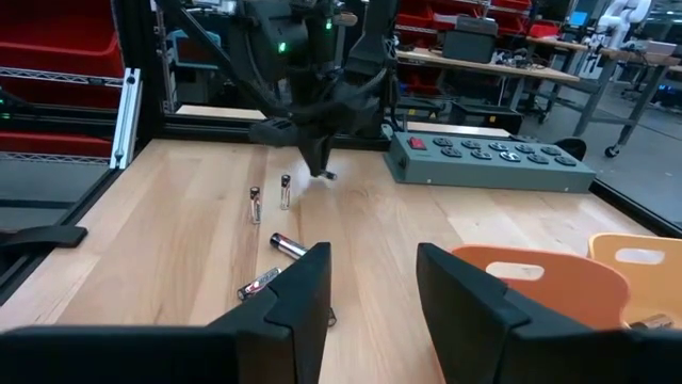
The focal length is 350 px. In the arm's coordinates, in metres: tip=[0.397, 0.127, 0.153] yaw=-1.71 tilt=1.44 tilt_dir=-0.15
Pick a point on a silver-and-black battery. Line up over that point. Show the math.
Silver-and-black battery: pixel (285, 202)
Spot straight below the gripper: below the image
Error right in the image ≈ -0.071 m
Error up in the image ≈ 0.274 m
Image right, in the arm's axes = (cos(yaw), sin(yaw)) = (cos(-1.71), sin(-1.71)) = (-0.139, -0.990)
Image up, in the arm's axes = (-sin(yaw), cos(yaw)) = (0.990, -0.139)
Move = error right · image right + error up · image up = -0.071 · (-0.139, -0.990) + 0.274 · (0.990, -0.139) = (0.281, 0.032) m
Goal = tip + move = (0.397, 0.127) + (0.281, 0.032) = (0.678, 0.159) m
Length of the move = √(0.281² + 0.032²) = 0.283 m
Already lined up (within 0.02 m)? 0.283 ≥ 0.02, so no
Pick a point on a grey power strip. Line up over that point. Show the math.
Grey power strip: pixel (432, 159)
Spot straight below the gripper: below the image
Error right in the image ≈ 0.129 m
Error up in the image ≈ 0.386 m
Image right, in the arm's axes = (cos(yaw), sin(yaw)) = (cos(-1.71), sin(-1.71)) = (-0.139, -0.990)
Image up, in the arm's axes = (-sin(yaw), cos(yaw)) = (0.990, -0.139)
Move = error right · image right + error up · image up = 0.129 · (-0.139, -0.990) + 0.386 · (0.990, -0.139) = (0.364, -0.181) m
Goal = tip + move = (0.397, 0.127) + (0.364, -0.181) = (0.761, -0.054) m
Length of the move = √(0.364² + (-0.181)²) = 0.407 m
Already lined up (within 0.02 m)? 0.407 ≥ 0.02, so no
